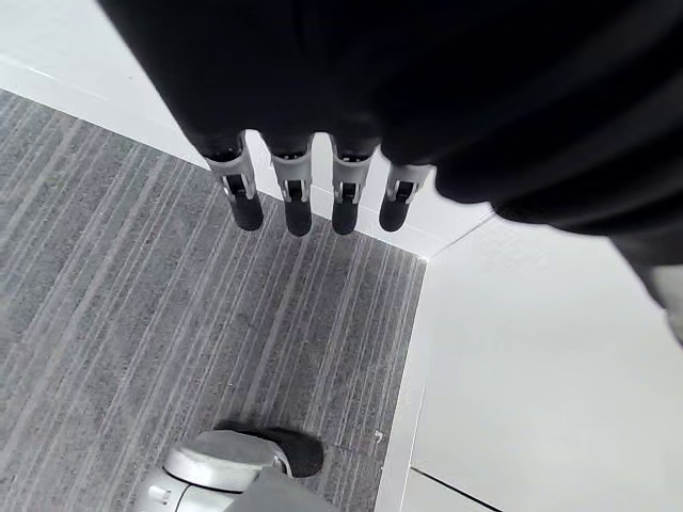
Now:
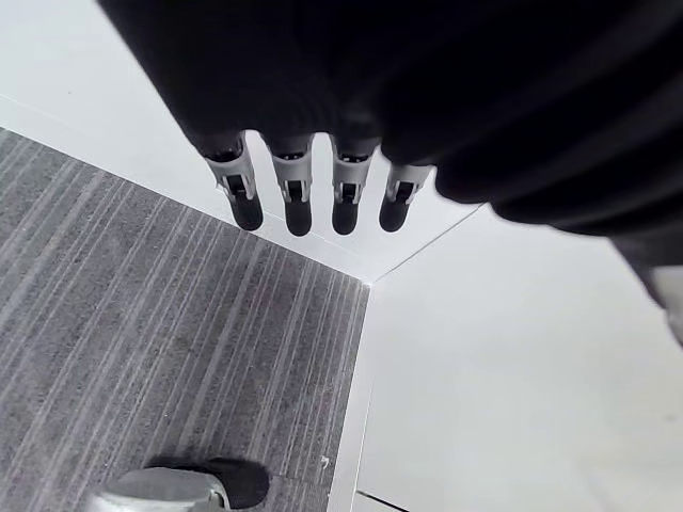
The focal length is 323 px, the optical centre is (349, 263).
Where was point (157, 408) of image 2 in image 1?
[223, 377]
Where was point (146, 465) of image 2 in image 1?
[216, 428]
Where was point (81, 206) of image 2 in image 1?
[149, 189]
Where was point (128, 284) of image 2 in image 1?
[194, 262]
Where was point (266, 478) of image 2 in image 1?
[322, 448]
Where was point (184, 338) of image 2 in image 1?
[244, 314]
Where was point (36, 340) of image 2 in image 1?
[118, 315]
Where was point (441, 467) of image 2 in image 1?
[503, 461]
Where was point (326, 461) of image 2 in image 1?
[379, 435]
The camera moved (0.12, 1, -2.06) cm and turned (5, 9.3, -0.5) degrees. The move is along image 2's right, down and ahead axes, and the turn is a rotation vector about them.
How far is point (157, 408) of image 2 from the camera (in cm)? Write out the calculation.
In image 1: (223, 377)
Lens distortion: small
With the camera's turn undone = (223, 377) rotated by (-5, -9.3, 0.5) degrees = (150, 420)
Disparity in y = 420 - 408 = 12 px
Pixels from centre = 420 - 263 = 157 px
Depth = (focal length * move down - pixels from centre * move ahead) / disparity = (323 * 1 - 157 * (-2.06)) / 12 = (323 - (-323.42)) / 12 = 646.42 / 12 = 53.9 cm
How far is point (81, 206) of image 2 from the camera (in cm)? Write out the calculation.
In image 1: (149, 189)
Lens distortion: small
With the camera's turn undone = (149, 189) rotated by (-5, -9.3, 0.5) degrees = (73, 209)
Disparity in x = 73 - 81 = -8 px, too small to triangulate
Estimated depth: about 60.2 cm
